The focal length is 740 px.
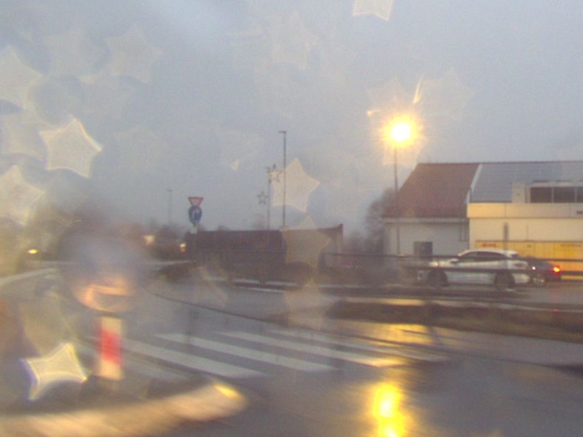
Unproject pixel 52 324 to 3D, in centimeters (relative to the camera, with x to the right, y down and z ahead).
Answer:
(-410, 180, 1325)

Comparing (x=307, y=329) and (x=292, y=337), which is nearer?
(x=292, y=337)

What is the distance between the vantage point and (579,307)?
44.9 ft

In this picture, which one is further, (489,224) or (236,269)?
(489,224)

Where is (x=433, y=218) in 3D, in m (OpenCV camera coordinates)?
(8.79, 0.03, 44.74)

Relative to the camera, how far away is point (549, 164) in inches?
2145

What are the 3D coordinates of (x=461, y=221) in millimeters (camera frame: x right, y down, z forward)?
(10362, 160, 44133)

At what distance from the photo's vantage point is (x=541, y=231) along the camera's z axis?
37.6m

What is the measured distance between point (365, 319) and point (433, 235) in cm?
3145

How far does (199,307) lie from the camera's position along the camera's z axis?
20.3 ft

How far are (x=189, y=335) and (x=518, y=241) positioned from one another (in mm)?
17848

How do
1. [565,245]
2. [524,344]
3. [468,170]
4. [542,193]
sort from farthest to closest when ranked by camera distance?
[468,170] > [542,193] > [565,245] > [524,344]

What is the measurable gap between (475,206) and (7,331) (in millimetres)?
31006

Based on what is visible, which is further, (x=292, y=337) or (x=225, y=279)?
(x=292, y=337)

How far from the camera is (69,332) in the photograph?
39.5ft

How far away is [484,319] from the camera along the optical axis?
14.1 m

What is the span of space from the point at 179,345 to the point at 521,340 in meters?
29.1

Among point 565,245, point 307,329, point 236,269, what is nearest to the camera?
point 236,269

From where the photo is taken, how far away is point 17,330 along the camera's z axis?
1107 centimetres

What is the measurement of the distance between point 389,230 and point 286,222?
21.3 ft

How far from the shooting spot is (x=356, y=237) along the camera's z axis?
23.1m

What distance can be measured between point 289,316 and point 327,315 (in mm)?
833

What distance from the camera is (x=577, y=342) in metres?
11.2
